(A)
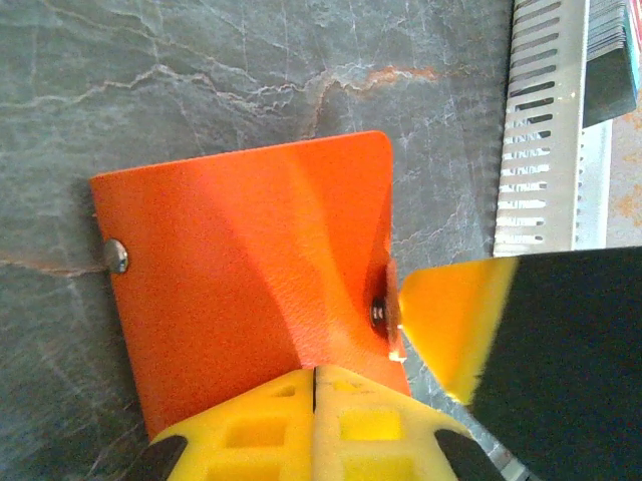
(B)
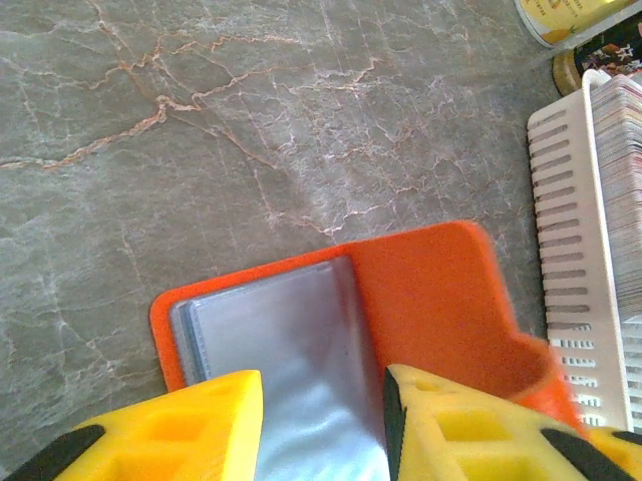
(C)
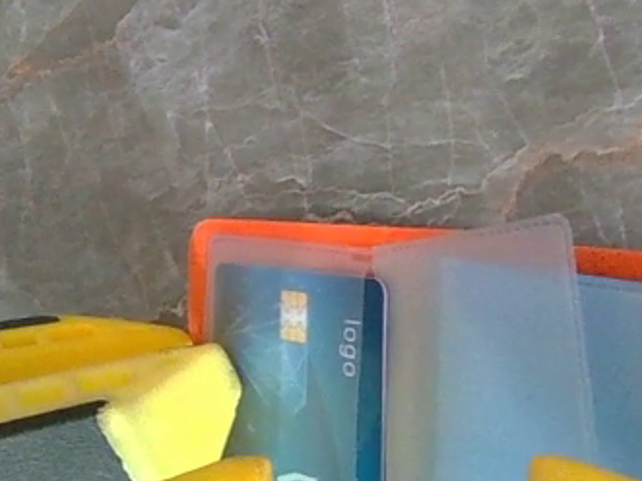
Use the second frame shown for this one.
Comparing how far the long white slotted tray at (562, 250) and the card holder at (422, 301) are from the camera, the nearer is the card holder.
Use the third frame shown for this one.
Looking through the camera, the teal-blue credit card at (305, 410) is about 0.164 m away.
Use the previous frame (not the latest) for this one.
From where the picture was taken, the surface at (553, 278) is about 0.233 m away.
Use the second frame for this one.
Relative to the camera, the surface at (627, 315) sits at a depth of 0.197 m.
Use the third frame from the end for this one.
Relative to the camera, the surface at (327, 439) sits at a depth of 0.061 m.
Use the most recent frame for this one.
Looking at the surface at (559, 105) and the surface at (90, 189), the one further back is the surface at (90, 189).
